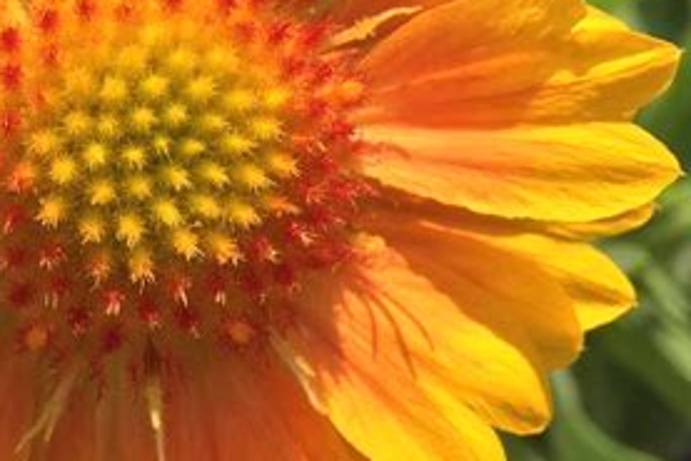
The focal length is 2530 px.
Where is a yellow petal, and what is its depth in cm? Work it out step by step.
Location: (512, 63)
Endpoints: (362, 71), (677, 56)
Span in pixels = sqrt((677 - 362)^2 + (71 - 56)^2) = 315 px
Real span: about 2.2 cm
Distance from the camera = focal length * real span / span in pixels = 2530 * 2.2 / 315 = 17.7 cm
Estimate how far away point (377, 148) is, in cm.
18.6
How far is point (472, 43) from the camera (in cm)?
18.1
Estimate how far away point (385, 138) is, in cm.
18.6
